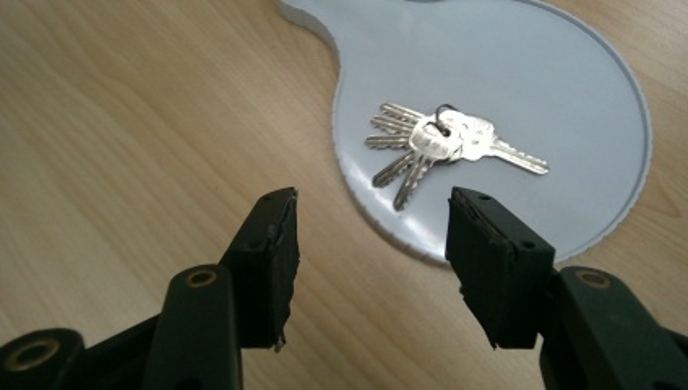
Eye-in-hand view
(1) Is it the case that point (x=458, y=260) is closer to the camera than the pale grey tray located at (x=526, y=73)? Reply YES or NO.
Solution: YES
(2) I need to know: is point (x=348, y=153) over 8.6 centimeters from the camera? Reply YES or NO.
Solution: YES
